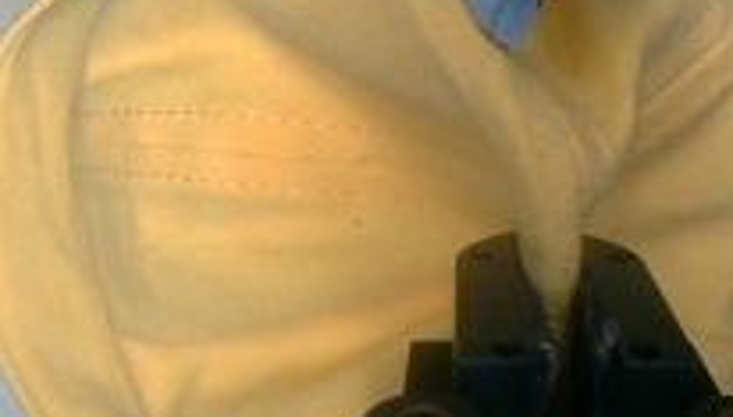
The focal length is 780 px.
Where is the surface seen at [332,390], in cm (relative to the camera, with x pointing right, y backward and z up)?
(-0.5, -13.5, -3.2)

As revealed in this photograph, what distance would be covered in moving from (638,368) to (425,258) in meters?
0.06

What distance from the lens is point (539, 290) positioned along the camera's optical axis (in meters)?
0.10

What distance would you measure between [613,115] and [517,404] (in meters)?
0.06

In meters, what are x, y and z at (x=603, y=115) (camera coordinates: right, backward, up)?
(0.036, -0.115, 0.014)

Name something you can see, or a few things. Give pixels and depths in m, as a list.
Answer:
- yellow cloth [560, 269]: 0.099 m

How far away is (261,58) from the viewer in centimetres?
14.3

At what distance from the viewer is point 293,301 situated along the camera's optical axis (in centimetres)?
13.9

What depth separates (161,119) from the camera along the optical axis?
0.15 m

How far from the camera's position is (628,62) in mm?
121

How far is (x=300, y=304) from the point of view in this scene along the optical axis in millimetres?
138

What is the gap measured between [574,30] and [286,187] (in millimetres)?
56

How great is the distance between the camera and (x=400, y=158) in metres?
0.13

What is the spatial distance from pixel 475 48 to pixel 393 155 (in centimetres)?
4.1

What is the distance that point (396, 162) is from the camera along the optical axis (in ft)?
0.44
